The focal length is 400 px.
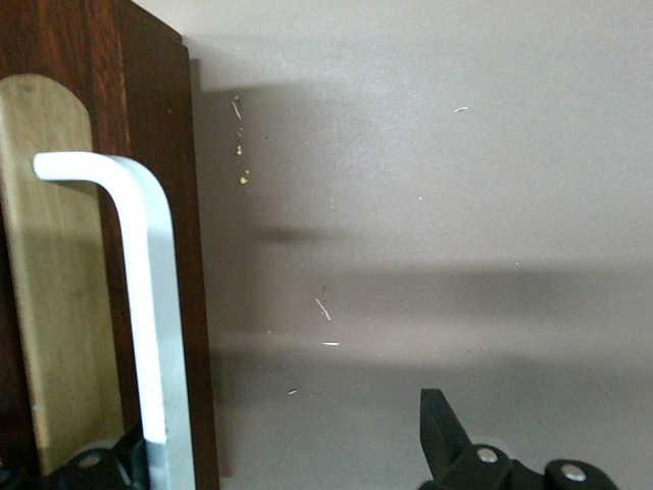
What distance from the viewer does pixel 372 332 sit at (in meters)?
0.256

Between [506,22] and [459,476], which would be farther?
[506,22]

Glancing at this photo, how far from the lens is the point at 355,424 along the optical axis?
26.9 centimetres

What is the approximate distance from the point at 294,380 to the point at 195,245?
11.3 centimetres

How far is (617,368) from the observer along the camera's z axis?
229 millimetres

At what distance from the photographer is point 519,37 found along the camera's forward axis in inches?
8.39

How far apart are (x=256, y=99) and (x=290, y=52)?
0.035 metres

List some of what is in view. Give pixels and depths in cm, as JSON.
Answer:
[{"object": "white handle", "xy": [143, 306], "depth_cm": 11.4}]

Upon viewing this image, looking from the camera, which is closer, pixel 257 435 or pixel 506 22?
pixel 506 22

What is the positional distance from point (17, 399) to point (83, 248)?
56 mm

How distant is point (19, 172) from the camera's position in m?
0.125

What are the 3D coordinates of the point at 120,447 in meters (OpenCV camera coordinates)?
(-0.061, 0.058, 0.115)

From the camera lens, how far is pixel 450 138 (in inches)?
8.99

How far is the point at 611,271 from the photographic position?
0.726 ft

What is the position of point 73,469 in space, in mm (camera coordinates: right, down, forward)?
(-66, 57, 101)

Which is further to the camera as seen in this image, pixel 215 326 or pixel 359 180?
pixel 215 326

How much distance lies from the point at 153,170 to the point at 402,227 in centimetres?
14.4

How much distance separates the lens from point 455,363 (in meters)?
0.248
